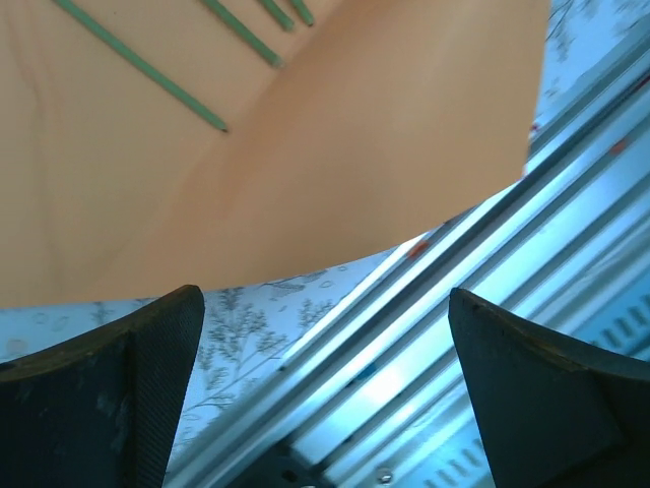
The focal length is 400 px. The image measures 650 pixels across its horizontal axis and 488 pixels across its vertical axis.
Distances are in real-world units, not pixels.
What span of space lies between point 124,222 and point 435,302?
18.8cm

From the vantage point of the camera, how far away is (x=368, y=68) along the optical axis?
21.5cm

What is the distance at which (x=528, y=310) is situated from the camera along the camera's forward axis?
250 millimetres

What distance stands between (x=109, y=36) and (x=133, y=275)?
127 millimetres

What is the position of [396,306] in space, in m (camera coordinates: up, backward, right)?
(-0.038, -0.244, 0.046)

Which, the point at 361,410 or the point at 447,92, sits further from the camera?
the point at 361,410

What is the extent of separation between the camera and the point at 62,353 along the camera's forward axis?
0.276ft

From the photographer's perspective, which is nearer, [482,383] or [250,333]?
[482,383]

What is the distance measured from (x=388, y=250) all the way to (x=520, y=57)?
13.0 centimetres

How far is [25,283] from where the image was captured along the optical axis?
22.4 centimetres

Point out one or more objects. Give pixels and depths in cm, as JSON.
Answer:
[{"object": "metal rail", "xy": [507, 254], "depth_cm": 24.3}]

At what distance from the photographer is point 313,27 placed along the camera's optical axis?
21.0 cm

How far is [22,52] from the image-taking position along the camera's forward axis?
0.202m

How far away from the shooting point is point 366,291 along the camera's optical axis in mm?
240

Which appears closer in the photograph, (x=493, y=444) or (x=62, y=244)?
(x=493, y=444)

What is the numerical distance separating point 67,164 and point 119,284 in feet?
0.233

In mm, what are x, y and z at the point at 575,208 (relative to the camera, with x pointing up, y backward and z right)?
(22, -241, 155)

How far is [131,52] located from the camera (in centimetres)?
20.6
